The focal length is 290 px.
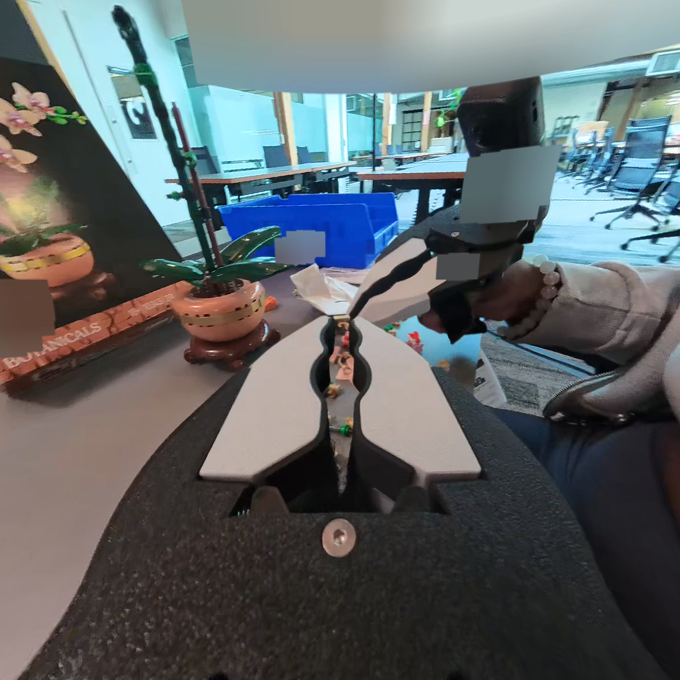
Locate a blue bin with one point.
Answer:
(312, 224)

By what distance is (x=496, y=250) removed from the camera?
19.6cm

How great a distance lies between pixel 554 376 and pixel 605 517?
50.89 inches

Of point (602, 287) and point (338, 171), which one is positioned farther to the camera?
point (338, 171)

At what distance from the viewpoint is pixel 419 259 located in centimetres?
21.5

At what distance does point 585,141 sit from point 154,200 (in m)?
7.34

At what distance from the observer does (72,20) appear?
3350 mm

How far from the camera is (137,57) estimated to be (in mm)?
139

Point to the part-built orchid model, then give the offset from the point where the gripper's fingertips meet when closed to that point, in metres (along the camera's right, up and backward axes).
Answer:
(220, 312), offset (-0.100, 0.014, -0.095)

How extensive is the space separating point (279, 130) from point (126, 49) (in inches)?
86.74

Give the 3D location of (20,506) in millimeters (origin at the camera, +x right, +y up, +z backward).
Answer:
(-195, -101, -174)

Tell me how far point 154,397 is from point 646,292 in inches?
16.69

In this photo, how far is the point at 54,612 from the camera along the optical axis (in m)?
0.13

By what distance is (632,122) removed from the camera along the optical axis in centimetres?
294.1

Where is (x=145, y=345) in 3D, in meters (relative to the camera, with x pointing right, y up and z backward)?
(-0.222, -0.007, -0.325)

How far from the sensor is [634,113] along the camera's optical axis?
185.59 inches

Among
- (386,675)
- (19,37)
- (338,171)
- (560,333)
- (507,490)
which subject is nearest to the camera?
(386,675)

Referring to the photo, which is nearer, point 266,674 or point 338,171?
point 266,674

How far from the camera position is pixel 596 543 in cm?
21.4
